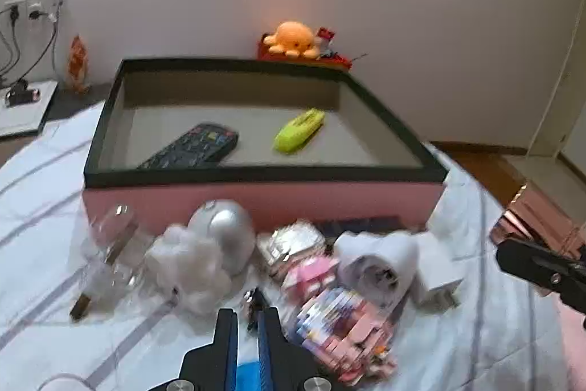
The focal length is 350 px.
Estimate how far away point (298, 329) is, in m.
0.184
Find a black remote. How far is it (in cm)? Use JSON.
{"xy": [205, 142], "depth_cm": 30.8}
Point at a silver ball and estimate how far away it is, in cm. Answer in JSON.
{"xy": [224, 222], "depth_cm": 20.4}
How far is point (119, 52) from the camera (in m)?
1.129
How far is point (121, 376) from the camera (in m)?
0.164
